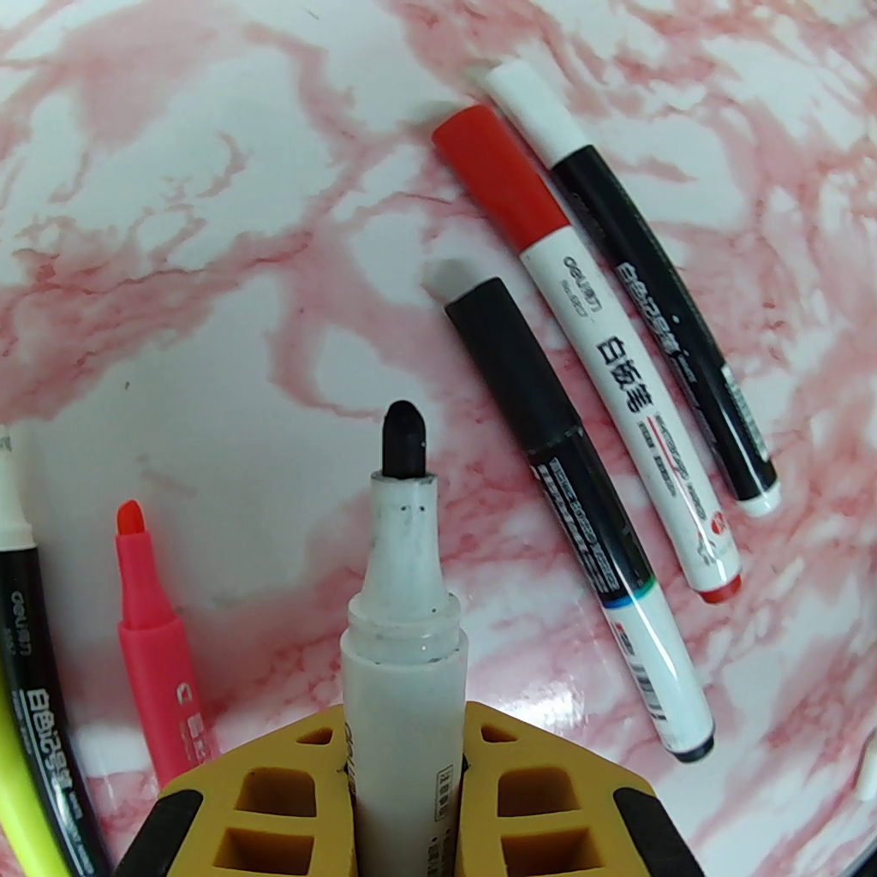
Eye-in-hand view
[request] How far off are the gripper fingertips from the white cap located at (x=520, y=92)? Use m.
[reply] 0.15 m.
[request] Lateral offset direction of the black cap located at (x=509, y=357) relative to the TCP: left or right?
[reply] Right.
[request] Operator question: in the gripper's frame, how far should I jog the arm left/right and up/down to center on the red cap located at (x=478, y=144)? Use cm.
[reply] Right: 3 cm, up: 9 cm.
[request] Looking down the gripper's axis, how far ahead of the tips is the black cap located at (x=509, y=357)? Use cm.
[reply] 6 cm.
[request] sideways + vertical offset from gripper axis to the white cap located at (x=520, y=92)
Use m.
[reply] Right: 0.04 m, up: 0.11 m.
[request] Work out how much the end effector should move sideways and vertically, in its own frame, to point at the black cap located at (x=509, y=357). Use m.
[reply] Right: 0.03 m, up: 0.04 m.
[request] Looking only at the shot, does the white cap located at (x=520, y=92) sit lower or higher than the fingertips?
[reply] Higher.
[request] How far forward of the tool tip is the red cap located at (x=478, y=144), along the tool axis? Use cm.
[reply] 8 cm.
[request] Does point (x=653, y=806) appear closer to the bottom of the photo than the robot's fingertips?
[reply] Yes.
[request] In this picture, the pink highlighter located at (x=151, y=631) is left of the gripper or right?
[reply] Left.
